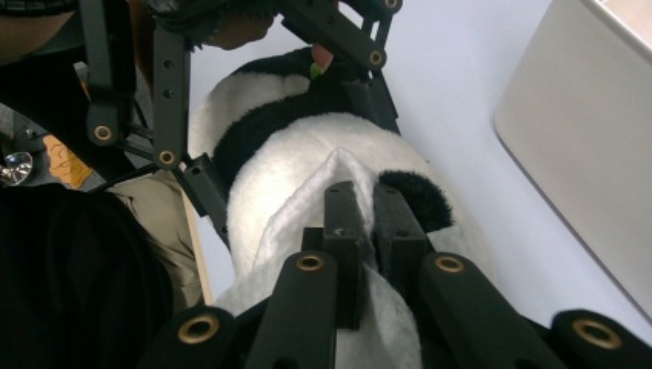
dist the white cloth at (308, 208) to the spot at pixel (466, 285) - 5.4 centimeters
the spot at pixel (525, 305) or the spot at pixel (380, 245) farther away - the spot at pixel (525, 305)
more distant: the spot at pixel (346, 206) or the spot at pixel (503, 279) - the spot at pixel (503, 279)
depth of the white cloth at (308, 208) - 10.5 centimeters
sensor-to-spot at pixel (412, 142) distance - 30.3 centimeters
